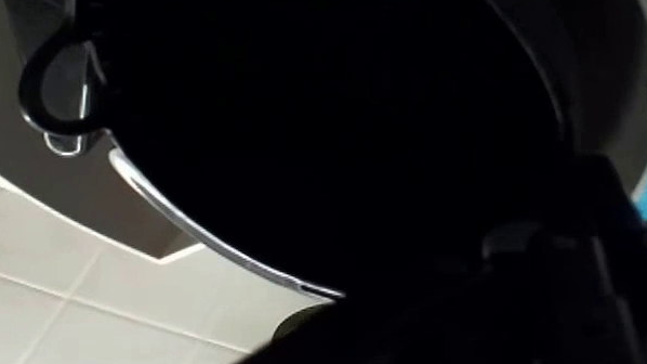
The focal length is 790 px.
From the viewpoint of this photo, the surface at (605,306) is 0.101 meters away.
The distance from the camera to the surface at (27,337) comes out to 0.664 meters.
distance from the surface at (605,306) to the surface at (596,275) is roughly 0.013 meters
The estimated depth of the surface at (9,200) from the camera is 0.751 meters.
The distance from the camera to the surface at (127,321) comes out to 0.685 meters.
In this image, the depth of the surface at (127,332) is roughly 0.679 meters.
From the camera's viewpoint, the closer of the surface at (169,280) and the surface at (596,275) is the surface at (596,275).
